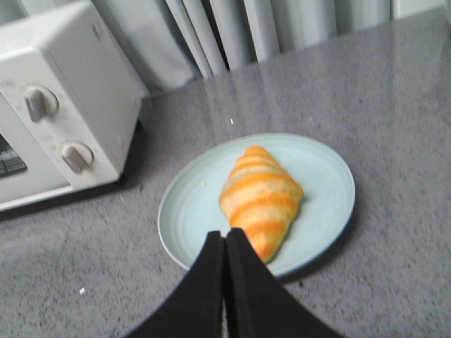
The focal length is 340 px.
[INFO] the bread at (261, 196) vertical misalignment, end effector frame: 74 millimeters down
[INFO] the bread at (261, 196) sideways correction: 33 millimeters to the right
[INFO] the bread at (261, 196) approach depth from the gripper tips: 192 millimeters
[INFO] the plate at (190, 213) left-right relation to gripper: left
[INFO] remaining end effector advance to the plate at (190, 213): 249 millimeters
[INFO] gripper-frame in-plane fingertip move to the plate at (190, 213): 40 millimeters to the left / 122 millimeters down
